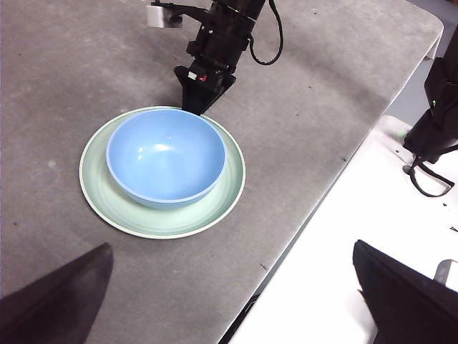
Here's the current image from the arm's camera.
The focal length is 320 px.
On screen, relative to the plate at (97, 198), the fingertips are lower.
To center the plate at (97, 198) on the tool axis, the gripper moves 16 cm left and 9 cm down.
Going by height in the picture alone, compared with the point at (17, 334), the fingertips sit higher.
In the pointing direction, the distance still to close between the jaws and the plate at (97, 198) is 24 cm.
